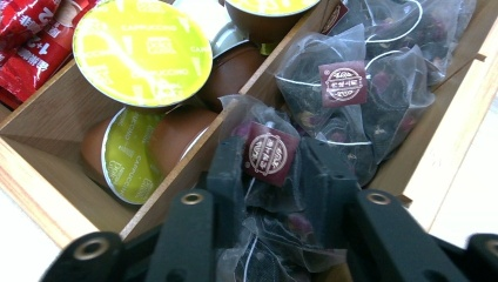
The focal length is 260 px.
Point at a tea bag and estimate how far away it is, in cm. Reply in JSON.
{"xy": [402, 96], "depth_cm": 10.7}
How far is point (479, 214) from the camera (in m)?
0.151
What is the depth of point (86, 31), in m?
0.098
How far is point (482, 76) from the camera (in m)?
0.099
